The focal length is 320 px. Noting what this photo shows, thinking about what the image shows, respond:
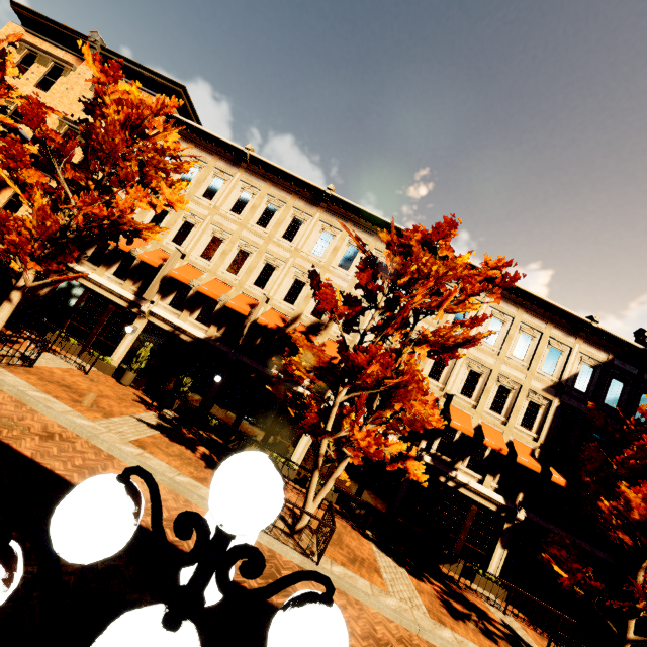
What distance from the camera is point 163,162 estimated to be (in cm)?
1112

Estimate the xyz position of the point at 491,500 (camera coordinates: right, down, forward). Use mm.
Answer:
(7699, 8115, 14797)

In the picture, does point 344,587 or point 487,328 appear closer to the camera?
point 344,587

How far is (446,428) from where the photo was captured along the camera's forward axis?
51.5 ft

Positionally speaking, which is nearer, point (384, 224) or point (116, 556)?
point (116, 556)

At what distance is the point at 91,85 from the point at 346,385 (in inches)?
889

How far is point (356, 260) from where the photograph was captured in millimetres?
17234

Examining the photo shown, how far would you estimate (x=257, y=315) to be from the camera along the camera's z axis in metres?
16.3

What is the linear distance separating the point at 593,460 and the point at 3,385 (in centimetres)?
1851

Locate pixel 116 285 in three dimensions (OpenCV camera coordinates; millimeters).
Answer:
(-10614, -1946, 16609)

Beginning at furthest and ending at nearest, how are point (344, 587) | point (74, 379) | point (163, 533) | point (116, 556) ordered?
point (74, 379) → point (344, 587) → point (116, 556) → point (163, 533)

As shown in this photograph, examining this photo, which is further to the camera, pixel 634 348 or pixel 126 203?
pixel 634 348

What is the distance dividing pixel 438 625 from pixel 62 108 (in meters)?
28.4

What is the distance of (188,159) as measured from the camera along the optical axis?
59.6 ft

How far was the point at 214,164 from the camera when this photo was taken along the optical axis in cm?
1792

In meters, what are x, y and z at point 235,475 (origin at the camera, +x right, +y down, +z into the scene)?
(-0.27, 0.47, 1.00)

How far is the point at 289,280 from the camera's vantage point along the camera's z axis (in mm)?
16938

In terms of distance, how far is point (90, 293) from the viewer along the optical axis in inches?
648

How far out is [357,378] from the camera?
8.80 meters

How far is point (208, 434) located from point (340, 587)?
28.1ft

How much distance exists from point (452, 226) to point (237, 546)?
11.1 meters

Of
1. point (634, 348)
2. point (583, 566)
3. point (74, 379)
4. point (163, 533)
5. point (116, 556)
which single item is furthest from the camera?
point (634, 348)

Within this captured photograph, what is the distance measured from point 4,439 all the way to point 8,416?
1245mm
